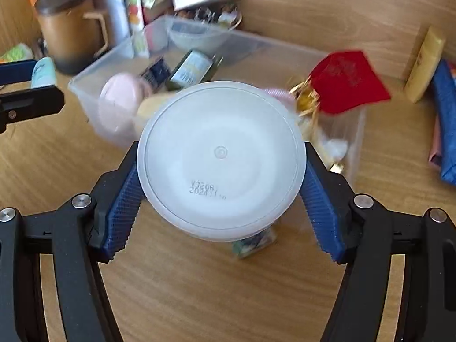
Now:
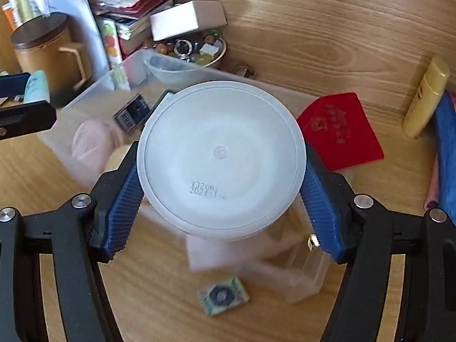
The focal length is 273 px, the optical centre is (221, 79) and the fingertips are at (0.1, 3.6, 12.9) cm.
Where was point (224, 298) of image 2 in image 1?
[252, 238]
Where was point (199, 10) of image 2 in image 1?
out of view
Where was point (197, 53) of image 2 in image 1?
[215, 21]
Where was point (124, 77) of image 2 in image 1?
[144, 45]
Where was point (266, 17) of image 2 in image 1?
out of view
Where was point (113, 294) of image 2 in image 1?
[140, 242]
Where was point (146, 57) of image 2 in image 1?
[167, 24]
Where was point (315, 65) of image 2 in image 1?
[324, 33]
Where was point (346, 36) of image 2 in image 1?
[352, 8]
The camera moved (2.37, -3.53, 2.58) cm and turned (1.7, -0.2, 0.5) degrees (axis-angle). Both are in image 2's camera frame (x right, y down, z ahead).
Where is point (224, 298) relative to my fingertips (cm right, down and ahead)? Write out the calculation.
Same point in image 1: (252, 238)
Lens distortion: too large to triangulate
Estimated depth ≈ 15.4 cm
Right of the camera ≈ 0.2 cm
Down from the camera ≈ 16.3 cm
From the fingertips = (right, down, depth) − fingertips = (0.2, 16.3, 15.4) − (0.1, 3.6, 12.9) = (0.1, 12.7, 2.5) cm
Would closing now pinch that exact spot? no
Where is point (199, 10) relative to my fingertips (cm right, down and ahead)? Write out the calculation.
Same point in image 1: out of view, so can't triangulate
Estimated depth ≈ 31.4 cm
Right of the camera ≈ -2.5 cm
Down from the camera ≈ -8.1 cm
From the fingertips = (right, down, depth) − fingertips = (-2.5, -8.1, 31.4) − (0.1, 3.6, 12.9) = (-2.6, -11.7, 18.5) cm
Would closing now pinch that exact spot? no
